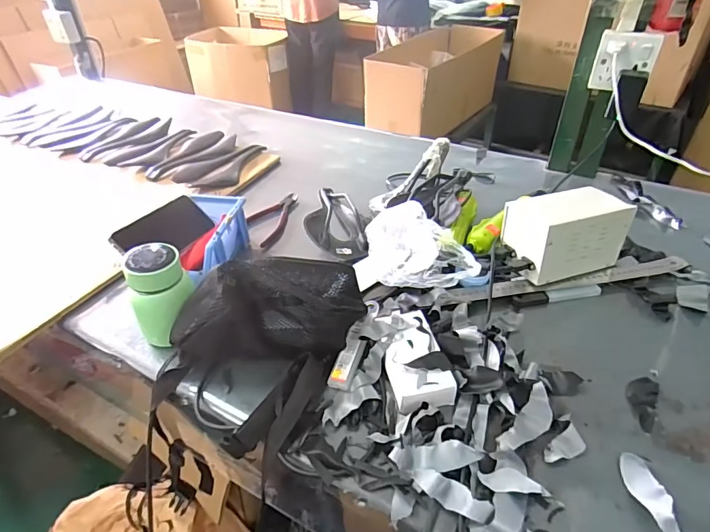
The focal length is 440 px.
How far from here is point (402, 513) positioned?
39.7 cm

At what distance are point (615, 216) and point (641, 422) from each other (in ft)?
0.913

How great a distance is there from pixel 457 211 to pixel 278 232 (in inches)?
11.88

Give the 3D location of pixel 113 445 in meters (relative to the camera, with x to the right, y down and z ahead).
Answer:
(-0.694, 0.515, 1.260)

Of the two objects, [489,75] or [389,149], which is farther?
[489,75]

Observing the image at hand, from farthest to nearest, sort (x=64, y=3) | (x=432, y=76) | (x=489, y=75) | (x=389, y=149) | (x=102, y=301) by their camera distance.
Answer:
(x=489, y=75), (x=432, y=76), (x=64, y=3), (x=389, y=149), (x=102, y=301)

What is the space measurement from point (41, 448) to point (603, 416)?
1644 millimetres

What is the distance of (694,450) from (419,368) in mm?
289

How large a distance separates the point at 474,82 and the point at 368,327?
2.130 m

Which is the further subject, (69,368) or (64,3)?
(64,3)

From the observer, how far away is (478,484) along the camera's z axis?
1.370 feet

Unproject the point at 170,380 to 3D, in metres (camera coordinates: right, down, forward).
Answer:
(-0.221, 0.137, 0.525)

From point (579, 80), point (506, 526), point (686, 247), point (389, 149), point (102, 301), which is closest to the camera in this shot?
point (506, 526)

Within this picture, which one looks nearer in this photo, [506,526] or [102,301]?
[506,526]

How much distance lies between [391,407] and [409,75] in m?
1.758

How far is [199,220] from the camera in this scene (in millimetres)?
725

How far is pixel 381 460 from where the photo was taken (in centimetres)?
44.3

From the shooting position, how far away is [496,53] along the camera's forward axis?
7.827 feet

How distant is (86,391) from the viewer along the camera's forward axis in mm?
1348

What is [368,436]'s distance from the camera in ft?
1.485

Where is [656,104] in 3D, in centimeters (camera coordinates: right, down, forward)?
(151.6, -81.2, 221.2)

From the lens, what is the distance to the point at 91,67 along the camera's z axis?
64.13 inches

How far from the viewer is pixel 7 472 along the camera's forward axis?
1377 millimetres
